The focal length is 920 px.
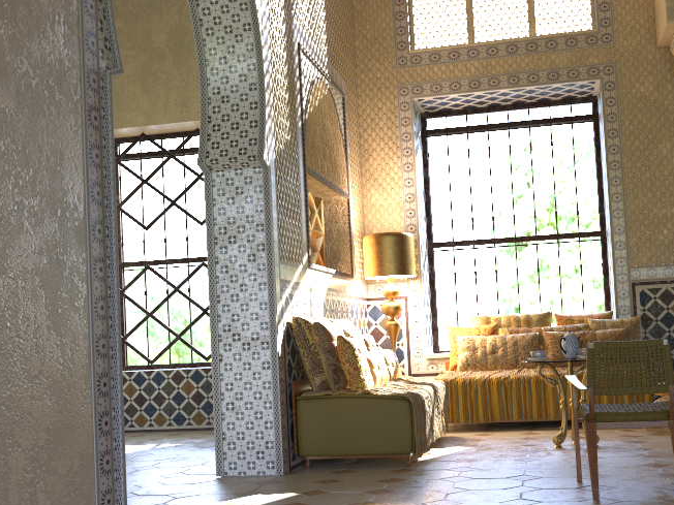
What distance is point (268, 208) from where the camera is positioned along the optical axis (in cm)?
924

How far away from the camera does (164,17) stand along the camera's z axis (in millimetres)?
15210

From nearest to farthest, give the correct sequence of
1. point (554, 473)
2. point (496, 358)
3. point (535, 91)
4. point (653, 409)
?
1. point (653, 409)
2. point (554, 473)
3. point (496, 358)
4. point (535, 91)

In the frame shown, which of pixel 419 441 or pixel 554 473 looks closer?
pixel 554 473

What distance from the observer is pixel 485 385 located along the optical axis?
12231mm

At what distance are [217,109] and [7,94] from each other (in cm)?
466

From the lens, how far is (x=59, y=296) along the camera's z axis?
520 centimetres

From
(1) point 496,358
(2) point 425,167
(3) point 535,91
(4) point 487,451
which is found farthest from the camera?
(2) point 425,167

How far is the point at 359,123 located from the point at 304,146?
3666 millimetres

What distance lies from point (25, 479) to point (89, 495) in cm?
69

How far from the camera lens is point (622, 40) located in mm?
13520

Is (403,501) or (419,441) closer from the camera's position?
(403,501)

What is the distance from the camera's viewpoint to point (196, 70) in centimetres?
1500

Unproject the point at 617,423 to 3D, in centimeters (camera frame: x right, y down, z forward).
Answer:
(222, 136, 715)

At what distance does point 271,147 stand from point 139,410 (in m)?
6.85

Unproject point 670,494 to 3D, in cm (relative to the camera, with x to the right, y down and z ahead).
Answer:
(258, 187, 696)

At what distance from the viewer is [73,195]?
5.45 metres

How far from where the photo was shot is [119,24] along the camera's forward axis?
1538cm

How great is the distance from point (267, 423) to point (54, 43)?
15.8 ft

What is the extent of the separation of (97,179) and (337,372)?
4.45 metres

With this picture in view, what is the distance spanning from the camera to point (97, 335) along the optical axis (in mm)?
5585

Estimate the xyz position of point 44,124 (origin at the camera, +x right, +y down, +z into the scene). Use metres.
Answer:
(-1.63, -0.71, 5.19)

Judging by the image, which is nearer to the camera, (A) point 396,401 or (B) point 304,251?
(A) point 396,401
